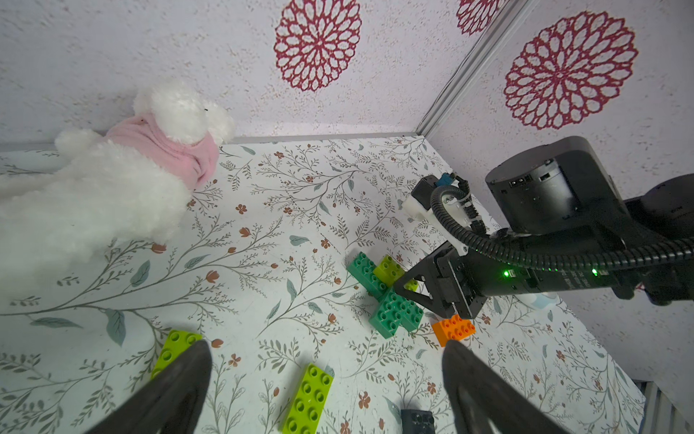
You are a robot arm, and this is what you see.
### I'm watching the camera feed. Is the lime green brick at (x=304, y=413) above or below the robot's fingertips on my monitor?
below

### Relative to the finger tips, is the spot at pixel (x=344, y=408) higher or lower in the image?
lower

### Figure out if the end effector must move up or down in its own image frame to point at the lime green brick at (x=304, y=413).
down

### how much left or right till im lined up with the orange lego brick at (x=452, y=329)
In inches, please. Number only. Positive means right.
7.4

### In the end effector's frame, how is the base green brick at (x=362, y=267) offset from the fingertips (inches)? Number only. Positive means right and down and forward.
[2.0, 6.0, 9.5]

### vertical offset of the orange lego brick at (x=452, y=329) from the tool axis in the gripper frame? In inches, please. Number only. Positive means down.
9.0

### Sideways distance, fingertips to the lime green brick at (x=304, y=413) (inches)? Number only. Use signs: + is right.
-1.0

